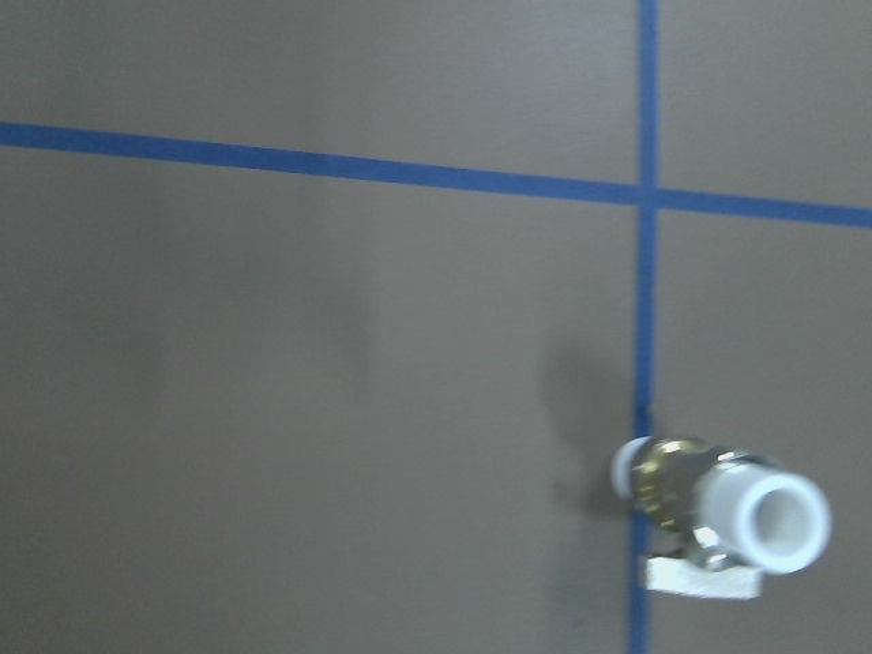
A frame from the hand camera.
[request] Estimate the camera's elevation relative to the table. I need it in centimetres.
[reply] 29.0
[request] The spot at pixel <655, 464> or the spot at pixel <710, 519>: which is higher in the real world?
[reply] spot at pixel <710, 519>
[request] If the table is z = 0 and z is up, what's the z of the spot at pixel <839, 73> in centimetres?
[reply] 0.0
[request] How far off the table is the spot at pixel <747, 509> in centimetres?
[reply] 9.1
